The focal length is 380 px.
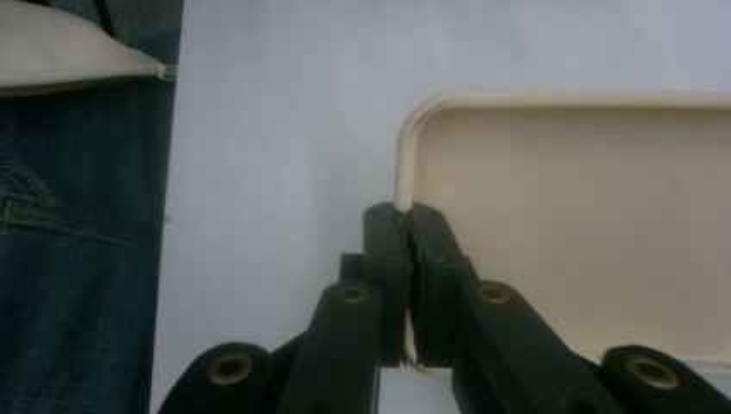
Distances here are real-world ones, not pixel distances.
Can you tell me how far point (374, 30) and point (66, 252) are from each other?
0.220m

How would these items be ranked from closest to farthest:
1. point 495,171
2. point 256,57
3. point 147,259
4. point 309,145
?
1. point 495,171
2. point 309,145
3. point 256,57
4. point 147,259

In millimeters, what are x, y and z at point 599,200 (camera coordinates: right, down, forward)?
(80, -2, 128)

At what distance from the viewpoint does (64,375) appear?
19.7cm

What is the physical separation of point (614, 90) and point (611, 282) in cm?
13.7

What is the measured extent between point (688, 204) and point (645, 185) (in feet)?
0.053

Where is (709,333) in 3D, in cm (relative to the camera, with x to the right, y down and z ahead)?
(12.1, 4.5, 13.1)

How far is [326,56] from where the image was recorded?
0.220 m

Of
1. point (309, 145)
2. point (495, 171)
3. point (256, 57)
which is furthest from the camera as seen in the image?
point (256, 57)

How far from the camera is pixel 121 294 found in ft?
0.735

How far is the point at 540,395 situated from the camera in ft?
0.156

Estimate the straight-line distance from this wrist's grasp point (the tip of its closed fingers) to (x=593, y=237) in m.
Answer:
0.074

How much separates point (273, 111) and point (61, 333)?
16.6 centimetres

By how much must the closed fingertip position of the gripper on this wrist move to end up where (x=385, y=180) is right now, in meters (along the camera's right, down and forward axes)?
(0.002, -0.020, 0.080)

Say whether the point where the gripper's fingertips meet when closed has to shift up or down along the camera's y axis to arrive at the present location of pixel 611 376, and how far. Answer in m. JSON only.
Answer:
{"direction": "down", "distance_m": 0.019}

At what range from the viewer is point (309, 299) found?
171mm

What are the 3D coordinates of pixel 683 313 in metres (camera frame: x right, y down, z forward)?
(0.112, 0.038, 0.131)

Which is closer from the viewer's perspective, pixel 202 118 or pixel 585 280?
pixel 585 280

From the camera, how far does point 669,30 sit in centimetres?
23.0

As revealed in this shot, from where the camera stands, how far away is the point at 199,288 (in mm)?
173

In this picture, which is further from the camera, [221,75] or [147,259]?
[147,259]

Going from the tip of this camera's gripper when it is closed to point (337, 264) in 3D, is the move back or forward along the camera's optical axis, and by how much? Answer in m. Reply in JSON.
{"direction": "forward", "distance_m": 0.064}

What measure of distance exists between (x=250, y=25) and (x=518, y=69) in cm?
16.3

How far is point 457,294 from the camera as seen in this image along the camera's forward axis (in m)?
0.076

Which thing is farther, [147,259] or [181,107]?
[147,259]

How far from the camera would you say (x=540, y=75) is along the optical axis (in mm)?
217
